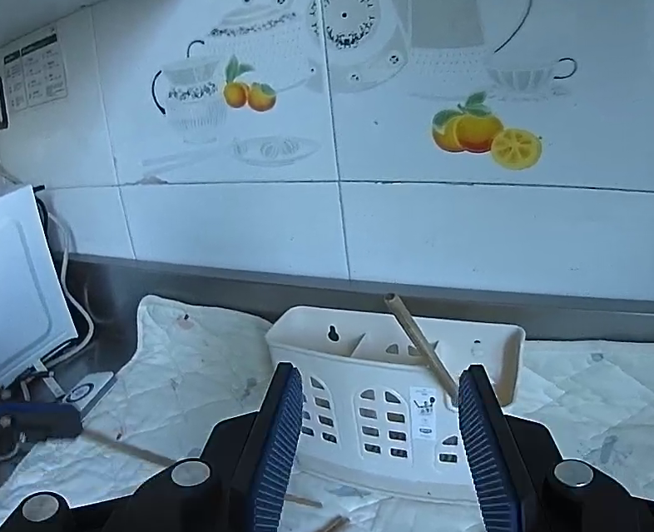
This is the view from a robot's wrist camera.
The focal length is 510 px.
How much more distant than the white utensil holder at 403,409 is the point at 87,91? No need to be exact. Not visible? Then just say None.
0.25 m more distance.
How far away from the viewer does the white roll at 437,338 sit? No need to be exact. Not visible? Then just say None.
None
